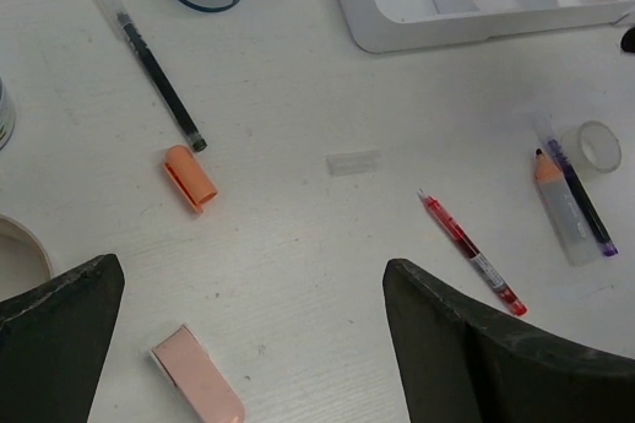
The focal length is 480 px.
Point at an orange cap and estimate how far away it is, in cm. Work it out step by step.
Pixel: (183, 167)
Opposite edges: (169, 149), (205, 201)
Size in the image = √((205 − 169)² + (201 − 149)²) = 63 px
Actual size ≈ 4.1 cm
Depth = focal length × actual size / size in the image = 480 × 4.1 / 63 = 31.2 cm
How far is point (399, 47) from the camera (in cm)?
39.7
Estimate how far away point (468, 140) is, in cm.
40.3
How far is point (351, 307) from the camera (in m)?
0.34
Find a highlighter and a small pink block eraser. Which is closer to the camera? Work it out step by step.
Highlighter: at (575, 234), depth ≈ 40.2 cm
Small pink block eraser: at (183, 357), depth ≈ 26.6 cm
Comparison: 26.6 < 40.2
Closer to the camera: small pink block eraser
